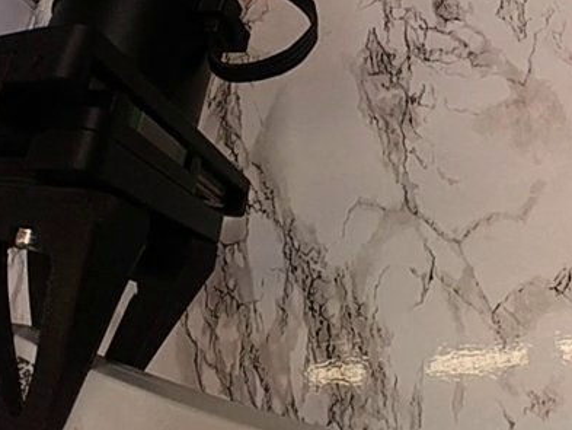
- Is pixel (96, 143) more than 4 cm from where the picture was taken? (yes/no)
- Yes
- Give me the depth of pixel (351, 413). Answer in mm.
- 248 mm
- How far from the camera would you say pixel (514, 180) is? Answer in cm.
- 23.9 cm
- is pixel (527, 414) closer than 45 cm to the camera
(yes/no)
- Yes
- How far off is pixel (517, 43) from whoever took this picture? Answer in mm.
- 259 mm
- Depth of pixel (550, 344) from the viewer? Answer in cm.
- 20.7 cm
